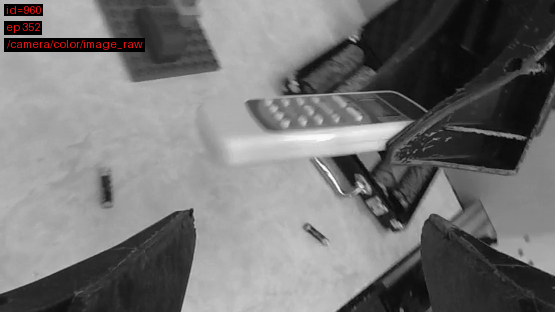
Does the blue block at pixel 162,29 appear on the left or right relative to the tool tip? left
